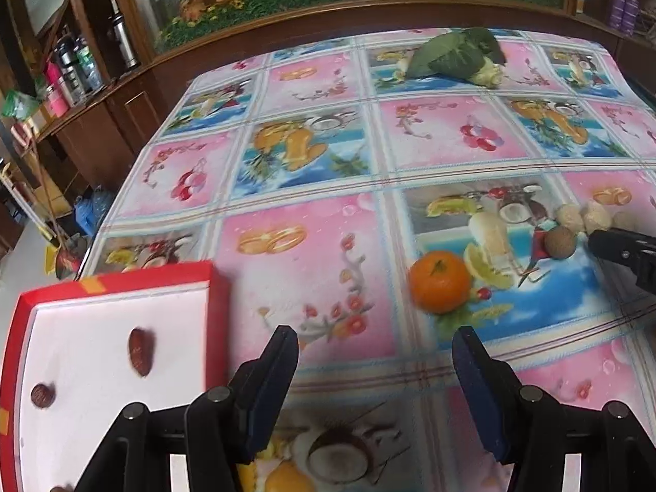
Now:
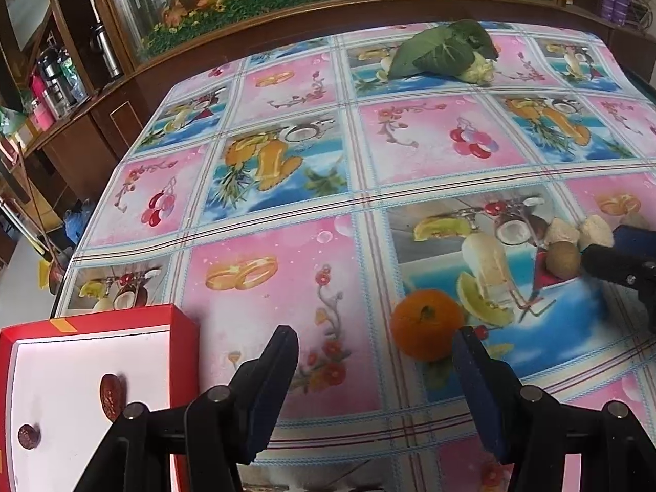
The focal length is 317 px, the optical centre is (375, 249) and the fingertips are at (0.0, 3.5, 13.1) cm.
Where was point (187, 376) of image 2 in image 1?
[220, 326]
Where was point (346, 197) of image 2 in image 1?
[368, 178]
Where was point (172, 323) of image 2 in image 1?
[209, 277]
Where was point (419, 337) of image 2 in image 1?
[431, 294]
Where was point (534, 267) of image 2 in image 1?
[531, 242]
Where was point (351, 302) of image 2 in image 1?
[372, 264]
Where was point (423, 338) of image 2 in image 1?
[435, 295]
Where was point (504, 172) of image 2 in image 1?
[508, 163]
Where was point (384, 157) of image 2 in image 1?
[401, 146]
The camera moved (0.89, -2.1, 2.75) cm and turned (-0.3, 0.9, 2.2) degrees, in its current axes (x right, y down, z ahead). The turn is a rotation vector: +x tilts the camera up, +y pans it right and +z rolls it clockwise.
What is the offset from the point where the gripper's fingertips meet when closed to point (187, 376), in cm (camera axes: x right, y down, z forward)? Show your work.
Match in image 1: (220, 326)
Lens distortion: too large to triangulate
Depth ≈ 14.0 cm
Right of the camera ≈ -10.2 cm
Down from the camera ≈ 6.9 cm
From the fingertips = (right, down, depth) - fingertips = (-10.2, 6.9, 14.0) - (0.0, 3.5, 13.1) = (-10.2, 3.4, 0.9) cm
Would the fingertips close on that exact spot? no
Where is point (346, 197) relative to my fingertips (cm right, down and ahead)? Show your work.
Match in image 1: (368, 178)
Lens distortion: small
With the camera's turn undone = (368, 178) rotated by (0.3, -0.9, -2.2) degrees = (360, 177)
Disparity in y = 177 - 197 = -20 px
Pixels from centre = 177 - 249 = -72 px
Depth = (focal length · move down - pixels from centre · move ahead) / disparity = (317 · (-2.1) - (-72) · 2.75) / (-20) = (-665.7 - (-198)) / (-20) = -467.7 / (-20) = 23.4 cm
Right of the camera = (x - centre x) · depth / focal length = (346 - 375) · 23.4 / 317 = -2.1 cm
Down from the camera = (y - centre y) · depth / focal length = (197 - 249) · 23.4 / 317 = -3.8 cm
From the fingertips = (right, down, depth) - fingertips = (-2.1, -3.8, 23.4) - (0.0, 3.5, 13.1) = (-2.1, -7.3, 10.3) cm
Would the fingertips close on that exact spot? no
